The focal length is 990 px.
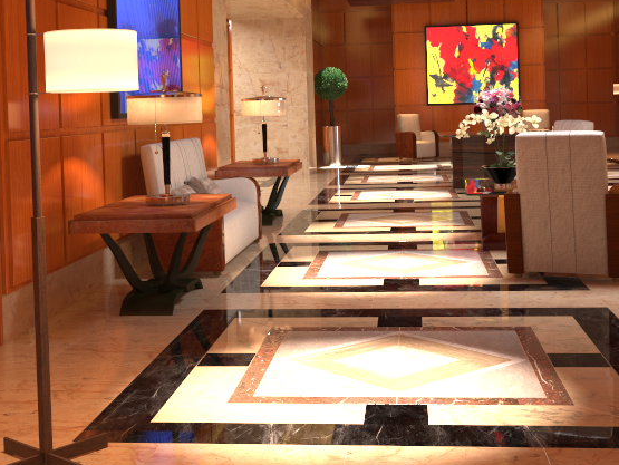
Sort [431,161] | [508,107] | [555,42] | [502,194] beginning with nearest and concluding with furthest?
[502,194] < [508,107] < [431,161] < [555,42]

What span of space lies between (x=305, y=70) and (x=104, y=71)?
46.4 feet

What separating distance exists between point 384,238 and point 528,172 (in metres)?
2.56

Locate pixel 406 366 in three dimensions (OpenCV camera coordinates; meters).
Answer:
(0.43, 0.59, 4.51)

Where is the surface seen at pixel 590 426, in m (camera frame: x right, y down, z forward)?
(1.00, 0.68, 3.64)

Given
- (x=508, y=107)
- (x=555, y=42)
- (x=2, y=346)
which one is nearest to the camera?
(x=2, y=346)

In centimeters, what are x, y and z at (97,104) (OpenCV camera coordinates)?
(-141, -85, 648)

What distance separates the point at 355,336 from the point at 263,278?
1.87 meters

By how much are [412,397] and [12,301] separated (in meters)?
2.32

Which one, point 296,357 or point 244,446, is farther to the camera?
point 296,357

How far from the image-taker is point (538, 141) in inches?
247

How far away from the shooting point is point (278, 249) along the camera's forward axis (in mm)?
8253

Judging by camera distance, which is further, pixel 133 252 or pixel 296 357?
pixel 133 252

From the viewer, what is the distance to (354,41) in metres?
23.6

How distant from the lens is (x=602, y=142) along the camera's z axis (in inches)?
241

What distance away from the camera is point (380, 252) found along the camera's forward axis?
312 inches

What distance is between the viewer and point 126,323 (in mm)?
5533

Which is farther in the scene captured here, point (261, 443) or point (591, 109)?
point (591, 109)

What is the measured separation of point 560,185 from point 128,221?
273 centimetres

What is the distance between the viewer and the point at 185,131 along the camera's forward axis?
9068 millimetres

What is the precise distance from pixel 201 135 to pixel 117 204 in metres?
3.79

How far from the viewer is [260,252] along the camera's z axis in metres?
8.10

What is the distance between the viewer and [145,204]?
604 cm
